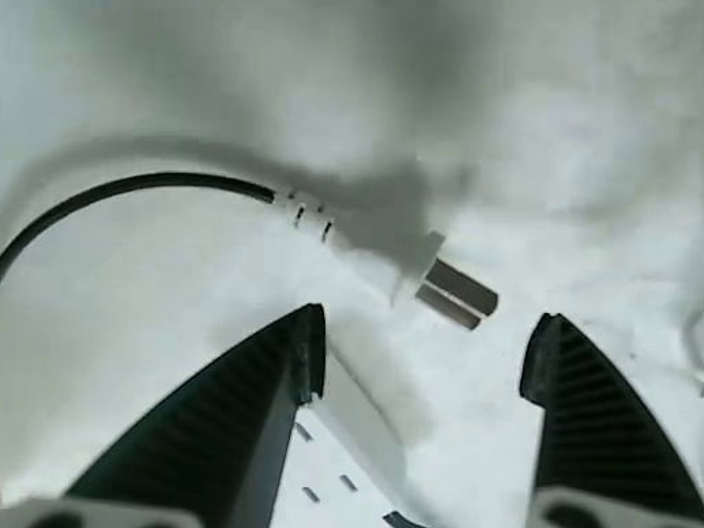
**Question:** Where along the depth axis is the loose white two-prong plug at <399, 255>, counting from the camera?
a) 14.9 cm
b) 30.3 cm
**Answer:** a

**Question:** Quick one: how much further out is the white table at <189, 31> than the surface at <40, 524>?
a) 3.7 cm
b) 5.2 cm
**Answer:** b

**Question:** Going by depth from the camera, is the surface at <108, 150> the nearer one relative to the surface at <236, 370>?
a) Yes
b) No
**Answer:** b

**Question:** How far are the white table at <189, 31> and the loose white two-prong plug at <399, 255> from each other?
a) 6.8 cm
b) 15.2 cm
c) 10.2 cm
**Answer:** a

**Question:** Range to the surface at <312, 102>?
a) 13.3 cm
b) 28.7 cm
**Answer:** a

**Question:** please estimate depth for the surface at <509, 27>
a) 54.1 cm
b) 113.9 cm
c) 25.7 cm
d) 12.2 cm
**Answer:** d

